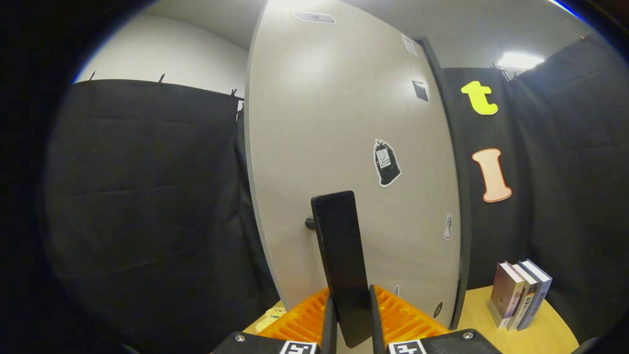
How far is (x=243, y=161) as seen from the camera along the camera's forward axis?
2.002 feet

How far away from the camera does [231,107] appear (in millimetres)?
644

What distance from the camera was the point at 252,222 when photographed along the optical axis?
0.540 metres

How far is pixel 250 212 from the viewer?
54.9 centimetres

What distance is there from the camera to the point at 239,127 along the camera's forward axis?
2.108 ft

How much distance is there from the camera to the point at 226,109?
0.625m
